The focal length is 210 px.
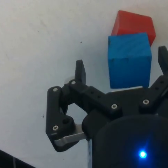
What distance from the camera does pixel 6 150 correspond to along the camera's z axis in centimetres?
63.1

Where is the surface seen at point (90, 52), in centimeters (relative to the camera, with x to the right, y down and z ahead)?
(1.1, -5.3, 35.5)

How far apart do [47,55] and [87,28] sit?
8.8 cm

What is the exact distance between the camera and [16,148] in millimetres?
615

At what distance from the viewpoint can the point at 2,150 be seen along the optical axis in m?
0.63

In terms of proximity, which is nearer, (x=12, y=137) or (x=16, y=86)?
(x=16, y=86)

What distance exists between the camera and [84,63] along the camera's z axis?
0.37m

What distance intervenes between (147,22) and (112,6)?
53 millimetres

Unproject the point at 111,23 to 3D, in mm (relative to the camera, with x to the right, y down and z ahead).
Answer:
(41, -90, 315)

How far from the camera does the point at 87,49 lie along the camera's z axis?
352 mm

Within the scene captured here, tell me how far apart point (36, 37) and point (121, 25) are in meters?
0.14

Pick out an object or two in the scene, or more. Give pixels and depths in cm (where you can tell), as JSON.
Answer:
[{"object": "blue cube", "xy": [129, 57]}, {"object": "red cube", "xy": [133, 22], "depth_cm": 28.0}]

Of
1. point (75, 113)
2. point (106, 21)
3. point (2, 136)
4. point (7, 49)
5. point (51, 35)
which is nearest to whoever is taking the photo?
point (106, 21)

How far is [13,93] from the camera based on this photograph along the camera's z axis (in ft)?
1.47

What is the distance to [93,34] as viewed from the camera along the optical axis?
13.06 inches

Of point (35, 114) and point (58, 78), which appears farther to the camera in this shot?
point (35, 114)

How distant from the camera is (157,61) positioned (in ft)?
1.17

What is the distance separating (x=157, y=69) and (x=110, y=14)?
0.13 metres
